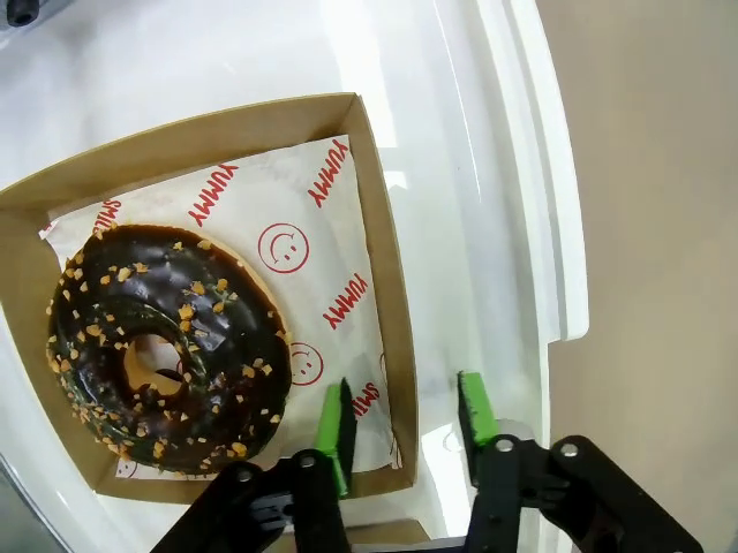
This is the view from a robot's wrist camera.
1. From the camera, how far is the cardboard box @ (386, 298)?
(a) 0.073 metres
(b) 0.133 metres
b
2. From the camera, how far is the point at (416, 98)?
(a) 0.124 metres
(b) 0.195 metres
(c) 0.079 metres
a
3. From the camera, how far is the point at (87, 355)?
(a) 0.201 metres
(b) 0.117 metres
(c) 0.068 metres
b
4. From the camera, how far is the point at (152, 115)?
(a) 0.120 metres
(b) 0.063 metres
a
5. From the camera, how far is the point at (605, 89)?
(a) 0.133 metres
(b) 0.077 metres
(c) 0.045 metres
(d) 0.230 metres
a
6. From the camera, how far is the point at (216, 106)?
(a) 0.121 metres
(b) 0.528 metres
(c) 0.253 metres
a
